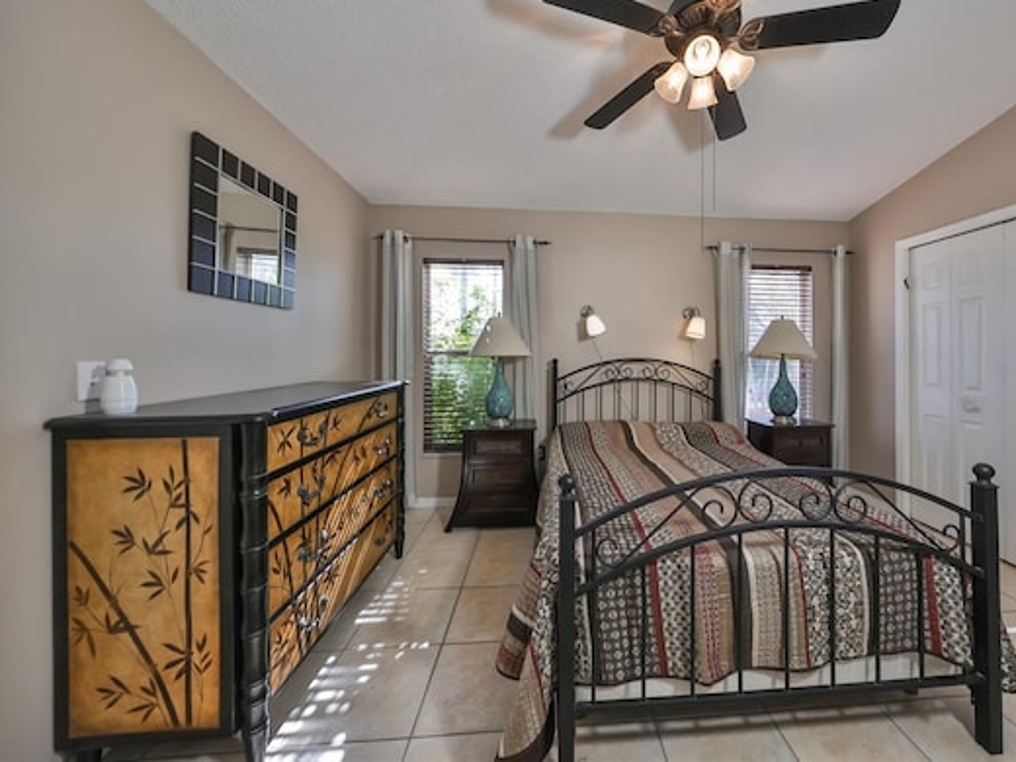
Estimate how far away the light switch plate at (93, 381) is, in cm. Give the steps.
Opposite edges: (90, 360), (90, 401)
Physical size ≈ 12.5 cm
Size in pixels = 401 − 360 = 41 px
Focal length ≈ 480 px
Distance = focal length × physical size / size in pixels = 480 × 12.5 / 41 = 146.3 cm
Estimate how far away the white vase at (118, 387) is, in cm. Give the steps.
Opposite edges: (118, 358), (118, 415)
Physical size ≈ 17.4 cm
Size in pixels = 415 − 358 = 57 px
Distance = focal length × physical size / size in pixels = 480 × 17.4 / 57 = 146.5 cm
